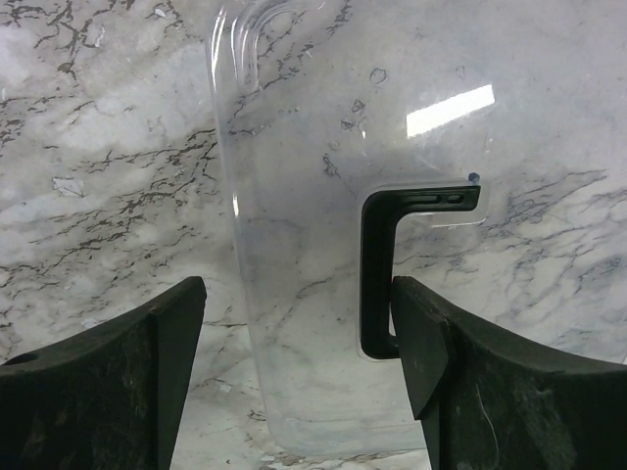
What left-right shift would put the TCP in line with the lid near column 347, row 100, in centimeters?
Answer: It's 1.9 cm right.
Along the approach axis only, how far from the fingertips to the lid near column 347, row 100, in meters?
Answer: Looks like 0.041 m.
